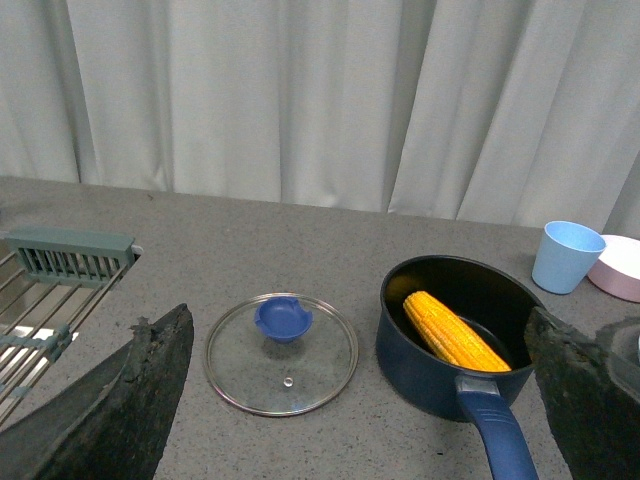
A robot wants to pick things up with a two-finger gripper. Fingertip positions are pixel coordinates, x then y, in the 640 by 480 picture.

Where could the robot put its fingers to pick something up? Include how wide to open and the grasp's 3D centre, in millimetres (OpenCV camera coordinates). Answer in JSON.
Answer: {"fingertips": [[245, 337], [320, 336]], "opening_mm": 81, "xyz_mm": [-39, 98, 432]}

